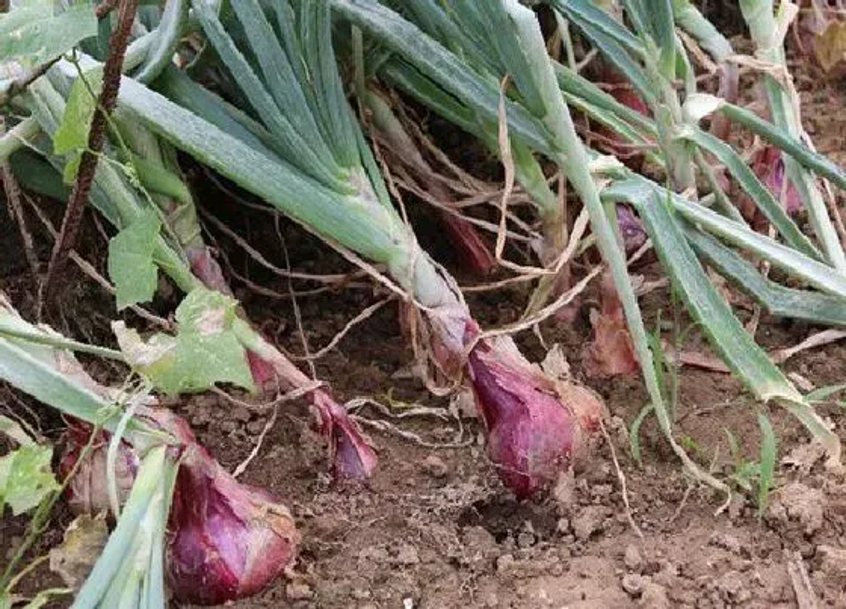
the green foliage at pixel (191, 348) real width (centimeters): 5.0
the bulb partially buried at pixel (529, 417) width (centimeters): 5.4
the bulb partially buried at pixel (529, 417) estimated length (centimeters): 7.7
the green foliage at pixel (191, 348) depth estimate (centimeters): 86.8
